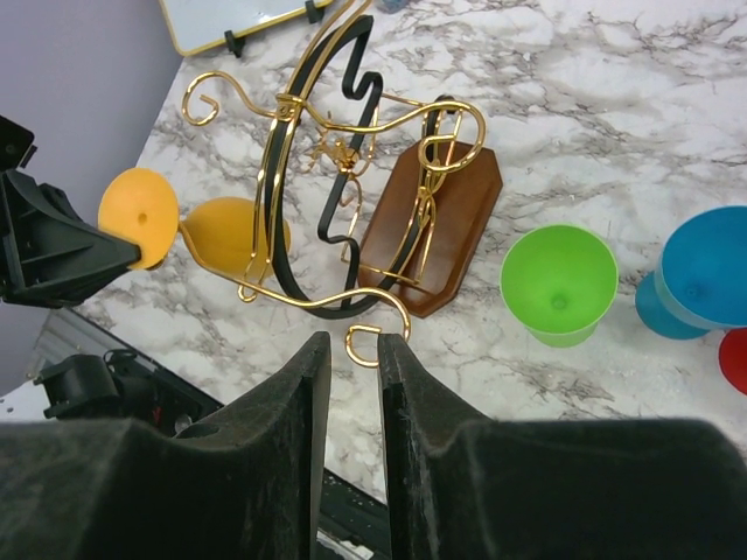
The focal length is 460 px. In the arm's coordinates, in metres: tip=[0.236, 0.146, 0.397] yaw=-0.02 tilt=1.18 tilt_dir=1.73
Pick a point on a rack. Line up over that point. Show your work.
Rack: pixel (445, 216)
Spot straight below the gripper: (505, 384)
Error right in the image ≈ -0.051 m
Error up in the image ≈ 0.193 m
Image right, in the arm's axes = (cos(yaw), sin(yaw)) = (cos(-0.02), sin(-0.02)) = (1.000, -0.020)
Image up, in the arm's axes = (-sin(yaw), cos(yaw)) = (0.020, 1.000)
Move = error right × image right + error up × image up = -0.051 × (1.000, -0.020) + 0.193 × (0.020, 1.000) = (-0.047, 0.194) m
Target = tip + move = (0.236, 0.146) + (-0.047, 0.194) = (0.189, 0.340) m
Length of the move = √((-0.047)² + 0.194²) = 0.200 m
Lined up before moving (within 0.02 m)? 0.200 ≥ 0.02, so no
